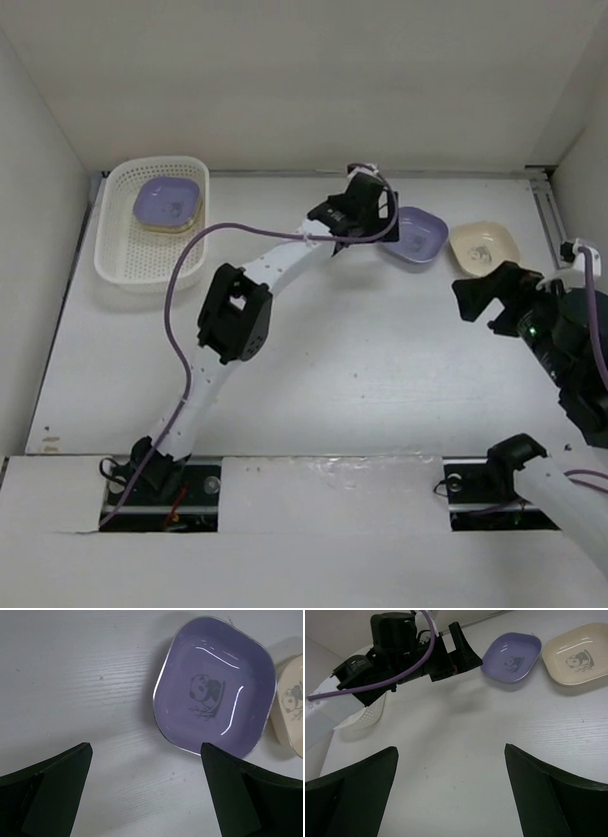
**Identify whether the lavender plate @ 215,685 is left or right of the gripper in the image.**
right

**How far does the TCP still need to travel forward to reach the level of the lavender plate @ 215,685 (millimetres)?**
around 101 mm

